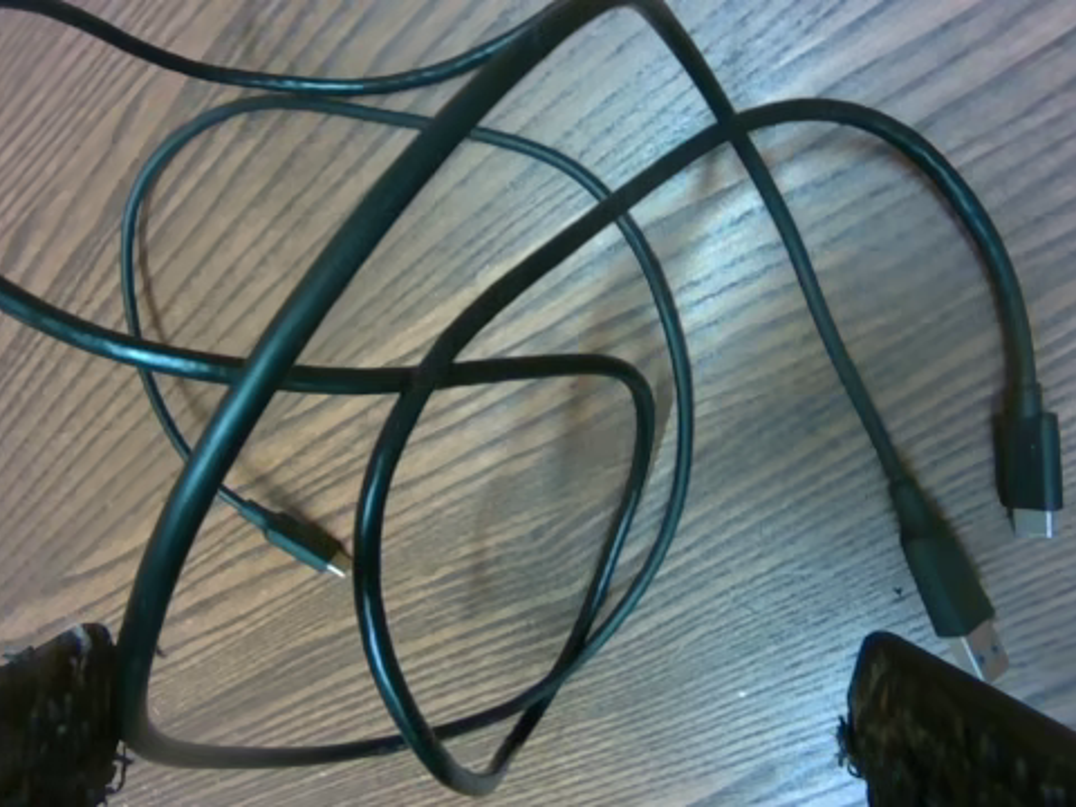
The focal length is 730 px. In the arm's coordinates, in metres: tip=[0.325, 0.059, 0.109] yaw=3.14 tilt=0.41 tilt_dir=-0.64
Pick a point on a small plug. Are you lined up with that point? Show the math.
Small plug: at (1027, 427)
Where the gripper would land: (638, 456)
Offset right in the image ≈ 0.089 m
Offset up in the image ≈ 0.015 m
Image right, in the arm's axes = (cos(yaw), sin(yaw)) = (cos(3.14), sin(3.14)) = (-1.000, 0.002)
Image up, in the arm's axes = (-sin(yaw), cos(yaw)) = (-0.002, -1.000)
Move = offset right × image right + offset up × image up = 0.089 × (-1.000, 0.002) + 0.015 × (-0.002, -1.000) = (-0.089, -0.015) m
New position = tip + move = (0.325, 0.059) + (-0.089, -0.015) = (0.236, 0.044) m
Distance to move = √((-0.089)² + (-0.015)²) = 0.090 m
Lined up (within 0.02 m)? 0.090 ≥ 0.02, so no
